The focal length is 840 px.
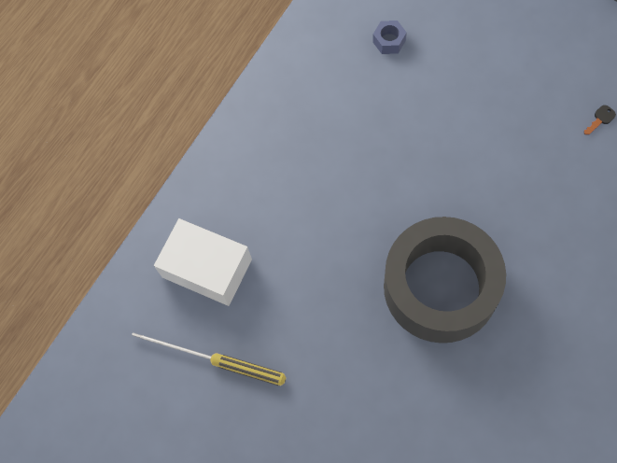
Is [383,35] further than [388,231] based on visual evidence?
Yes

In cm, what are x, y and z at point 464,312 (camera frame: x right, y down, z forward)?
(14.5, 7.5, 78.2)

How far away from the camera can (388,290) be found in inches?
31.22

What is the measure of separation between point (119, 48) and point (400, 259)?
1209 millimetres

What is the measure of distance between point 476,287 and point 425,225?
3.40 inches

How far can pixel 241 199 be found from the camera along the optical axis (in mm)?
887

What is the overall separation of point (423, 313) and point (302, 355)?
0.420 feet

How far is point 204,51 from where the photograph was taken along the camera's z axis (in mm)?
1806

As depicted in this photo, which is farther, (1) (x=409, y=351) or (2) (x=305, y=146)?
(2) (x=305, y=146)

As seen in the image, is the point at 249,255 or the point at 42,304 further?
the point at 42,304

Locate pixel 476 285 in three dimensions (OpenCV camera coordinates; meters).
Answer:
(0.168, 0.054, 0.840)

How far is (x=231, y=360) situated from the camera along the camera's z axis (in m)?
0.813

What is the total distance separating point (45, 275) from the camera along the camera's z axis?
5.398 feet

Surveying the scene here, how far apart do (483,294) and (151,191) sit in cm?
103.8

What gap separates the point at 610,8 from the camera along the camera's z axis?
944 mm

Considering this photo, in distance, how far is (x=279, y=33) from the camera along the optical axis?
37.67 inches

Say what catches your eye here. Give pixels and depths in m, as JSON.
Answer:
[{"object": "key", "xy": [601, 118], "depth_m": 0.894}, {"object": "screwdriver", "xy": [231, 364], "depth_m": 0.812}, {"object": "block", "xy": [203, 261], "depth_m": 0.823}]

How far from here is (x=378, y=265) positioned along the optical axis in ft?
2.798
